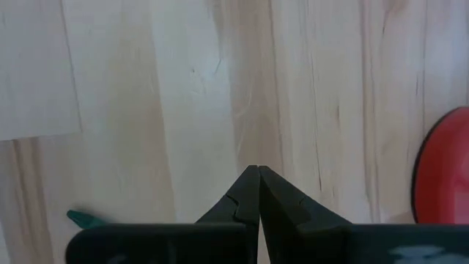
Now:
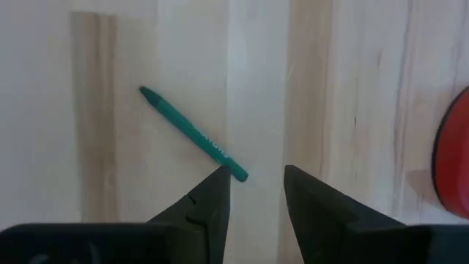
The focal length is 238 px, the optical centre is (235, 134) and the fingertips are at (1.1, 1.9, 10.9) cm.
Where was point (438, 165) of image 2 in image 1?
[417, 198]
